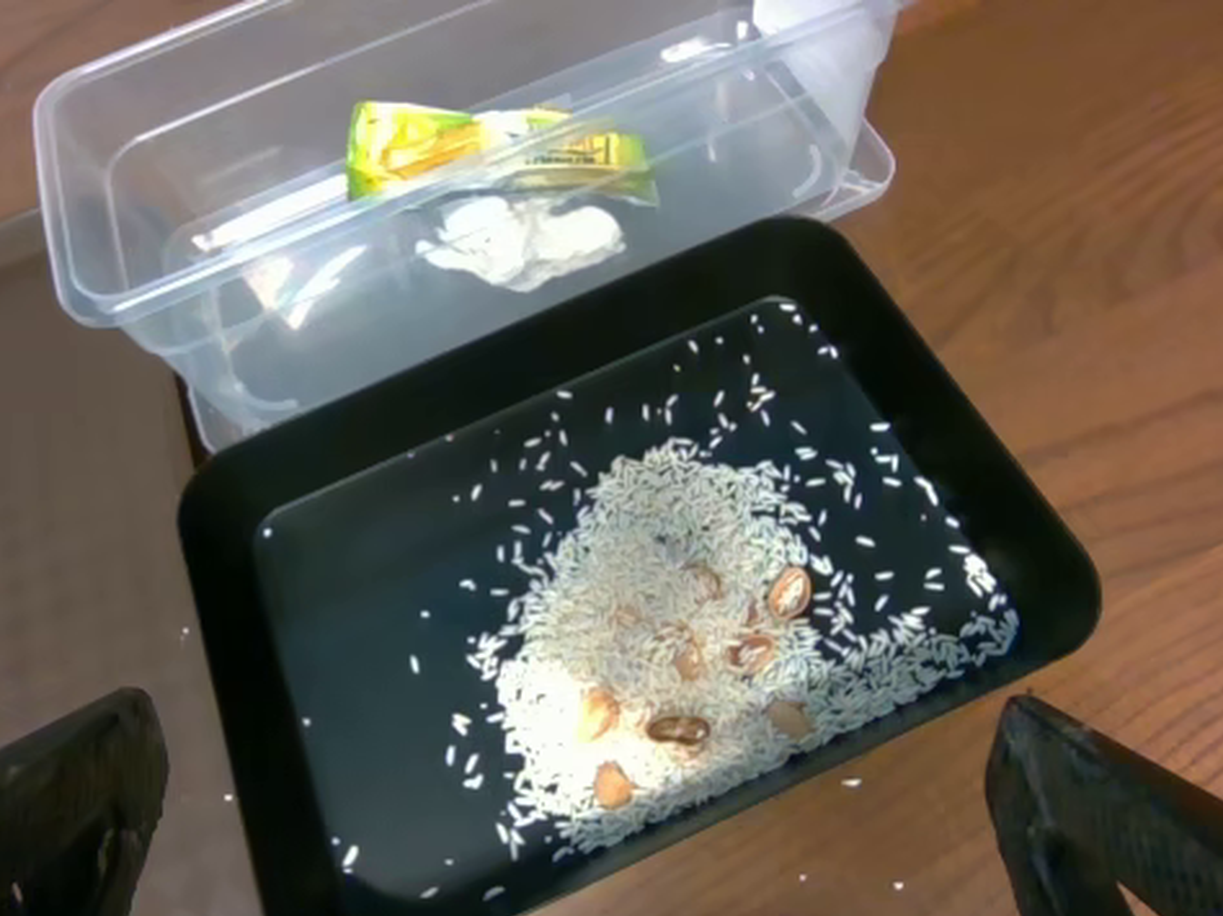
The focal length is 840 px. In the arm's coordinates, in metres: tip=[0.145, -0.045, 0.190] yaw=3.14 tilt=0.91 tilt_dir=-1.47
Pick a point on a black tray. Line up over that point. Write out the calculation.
Black tray: pixel (334, 525)
Going straight down, the gripper lands at: (648, 844)
Gap right in the picture ≈ -0.119 m
Gap up in the picture ≈ 0.116 m
Picture right, in the arm's axes = (cos(yaw), sin(yaw)) = (cos(3.14), sin(3.14)) = (-1.000, 0.002)
Picture up, in the arm's axes = (-sin(yaw), cos(yaw)) = (-0.002, -1.000)
Move = gap right * picture right + gap up * picture up = -0.119 * (-1.000, 0.002) + 0.116 * (-0.002, -1.000) = (0.119, -0.116) m
New position = tip + move = (0.145, -0.045) + (0.119, -0.116) = (0.264, -0.161) m
Distance to move = sqrt(0.119^2 + (-0.116)^2) = 0.166 m
Lined up before the move (within 0.02 m)? 0.166 >= 0.02, so no
